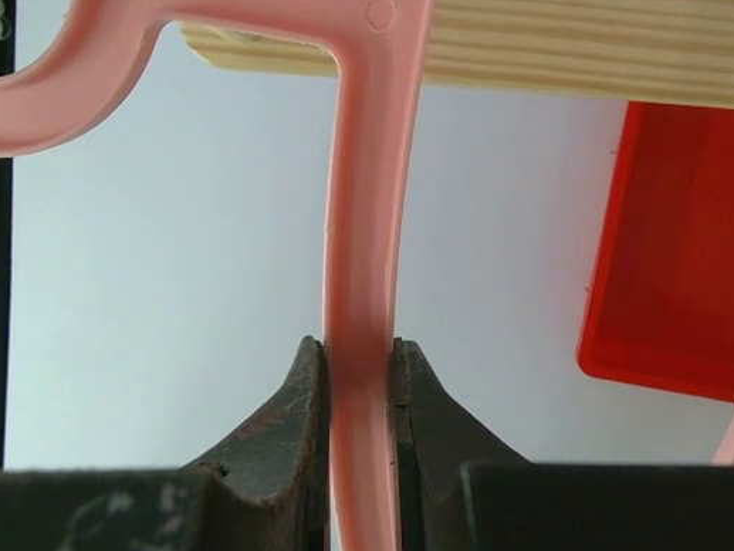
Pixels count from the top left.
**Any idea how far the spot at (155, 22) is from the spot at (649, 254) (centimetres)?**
58.7 cm or so.

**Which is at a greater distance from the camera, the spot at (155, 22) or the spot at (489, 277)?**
Looks like the spot at (489, 277).

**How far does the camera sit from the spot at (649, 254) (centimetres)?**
About 60.6 cm.

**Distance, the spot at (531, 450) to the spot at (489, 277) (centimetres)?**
Roughly 21.0 cm in a straight line.

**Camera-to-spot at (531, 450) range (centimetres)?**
Somewhere near 69.8 cm.

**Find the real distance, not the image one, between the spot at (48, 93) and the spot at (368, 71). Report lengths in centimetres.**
6.5 cm

